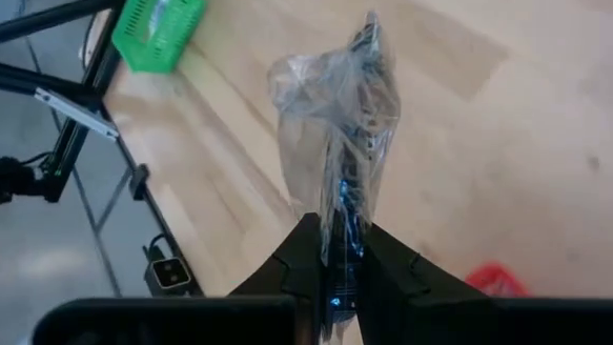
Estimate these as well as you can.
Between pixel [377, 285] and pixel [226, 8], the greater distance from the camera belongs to pixel [226, 8].
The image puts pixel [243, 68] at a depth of 435 millimetres.
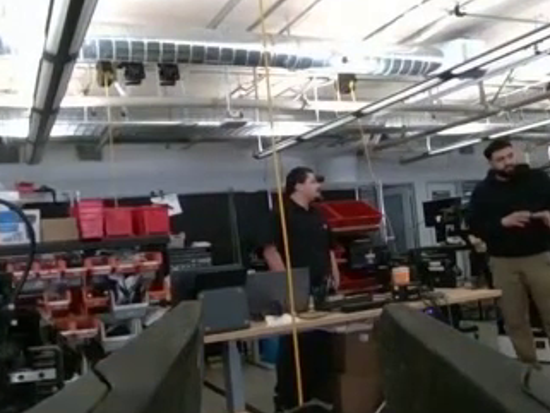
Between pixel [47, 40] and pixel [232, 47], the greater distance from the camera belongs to pixel [232, 47].
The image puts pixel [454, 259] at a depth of 3744 millimetres.
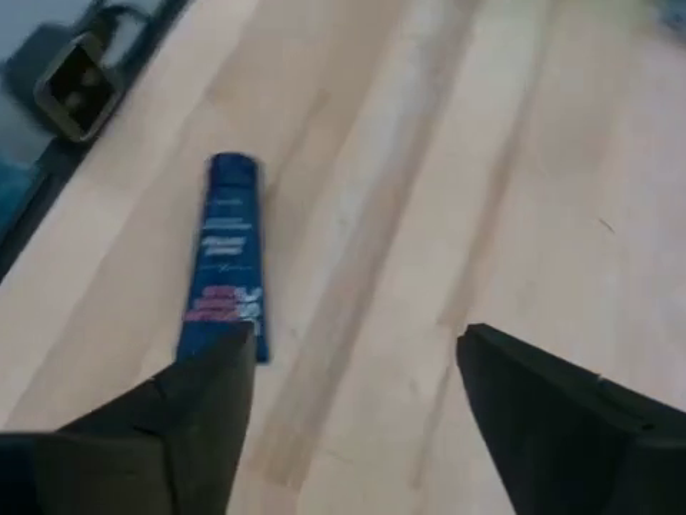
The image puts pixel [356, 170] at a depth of 262 millimetres.
